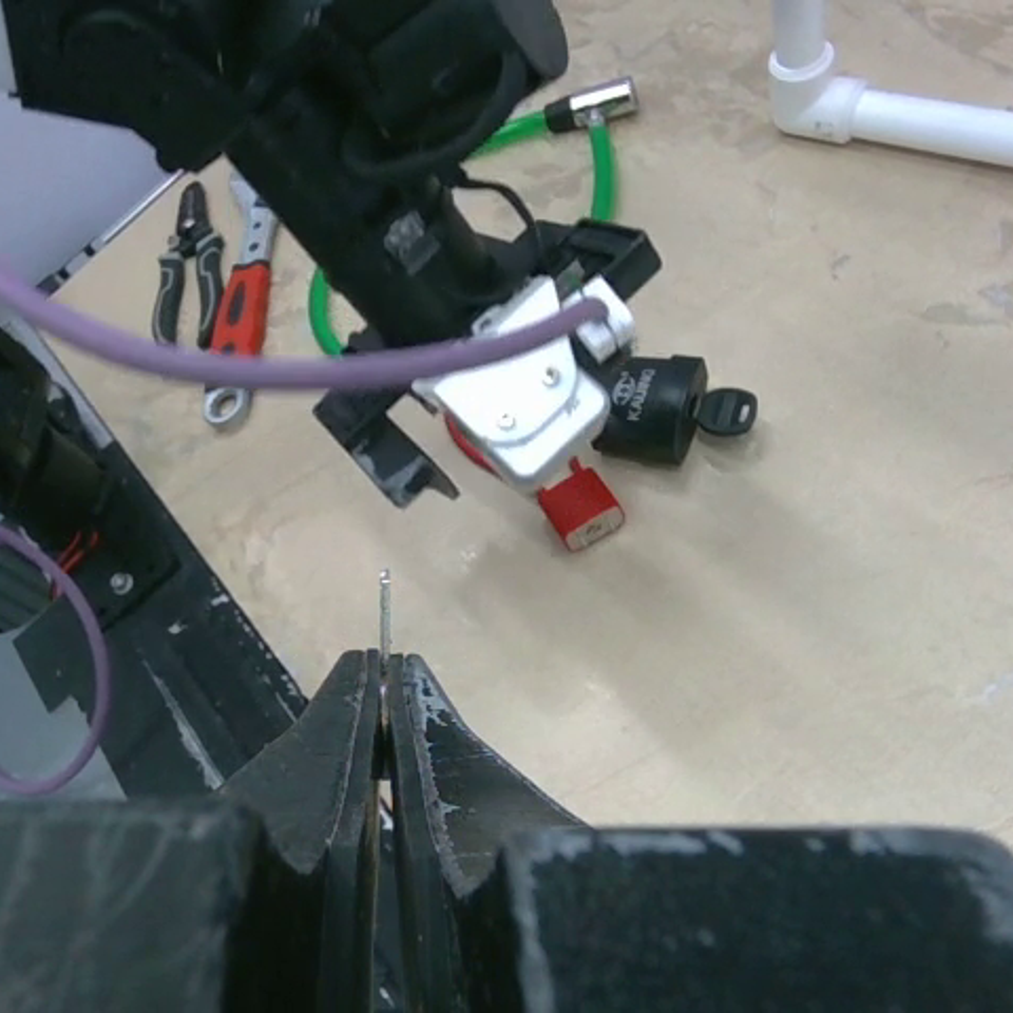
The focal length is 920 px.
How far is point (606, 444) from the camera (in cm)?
47.8
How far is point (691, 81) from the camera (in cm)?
58.8
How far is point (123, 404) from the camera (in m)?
0.653
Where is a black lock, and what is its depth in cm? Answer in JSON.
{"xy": [663, 406], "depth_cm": 45.7}
